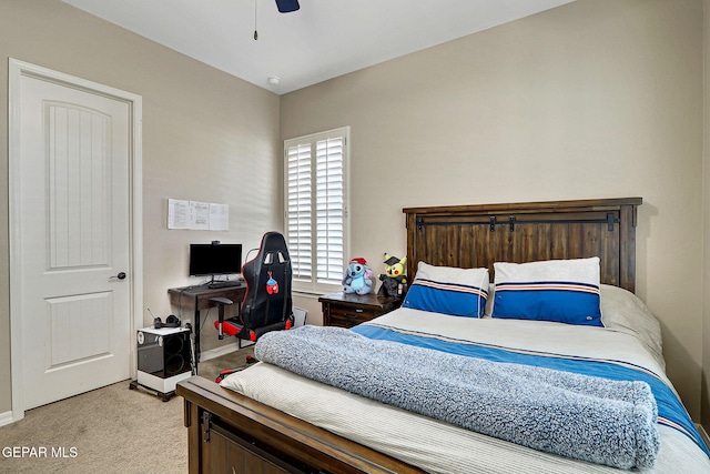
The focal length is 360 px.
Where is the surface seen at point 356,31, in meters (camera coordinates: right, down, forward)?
(0.01, -1.68, 2.95)

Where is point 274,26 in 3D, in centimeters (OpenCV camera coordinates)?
(-64, -169, 288)

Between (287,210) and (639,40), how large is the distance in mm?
3356

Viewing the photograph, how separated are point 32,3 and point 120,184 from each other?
4.26 ft

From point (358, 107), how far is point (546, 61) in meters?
1.67

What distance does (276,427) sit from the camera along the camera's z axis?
42.6 inches

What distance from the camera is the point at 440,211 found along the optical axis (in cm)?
300

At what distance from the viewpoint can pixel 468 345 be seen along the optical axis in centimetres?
172

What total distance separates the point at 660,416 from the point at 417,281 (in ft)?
5.69

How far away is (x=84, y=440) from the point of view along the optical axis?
216cm

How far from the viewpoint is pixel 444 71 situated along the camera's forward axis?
10.2 feet

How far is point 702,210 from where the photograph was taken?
217cm

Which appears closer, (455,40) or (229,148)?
(455,40)

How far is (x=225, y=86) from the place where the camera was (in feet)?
12.2

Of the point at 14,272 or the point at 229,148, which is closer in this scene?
the point at 14,272

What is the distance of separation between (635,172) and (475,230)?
107cm

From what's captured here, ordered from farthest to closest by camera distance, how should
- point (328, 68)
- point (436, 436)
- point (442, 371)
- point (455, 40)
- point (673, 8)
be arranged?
point (328, 68)
point (455, 40)
point (673, 8)
point (442, 371)
point (436, 436)

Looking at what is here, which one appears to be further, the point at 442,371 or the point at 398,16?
the point at 398,16

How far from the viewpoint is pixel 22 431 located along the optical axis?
7.40 feet

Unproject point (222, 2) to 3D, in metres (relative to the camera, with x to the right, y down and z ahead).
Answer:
(-0.95, -1.68, 2.59)

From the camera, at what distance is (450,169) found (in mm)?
3068

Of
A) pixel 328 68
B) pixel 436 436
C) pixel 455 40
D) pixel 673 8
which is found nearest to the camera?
pixel 436 436

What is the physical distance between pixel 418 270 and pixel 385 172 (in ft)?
3.57
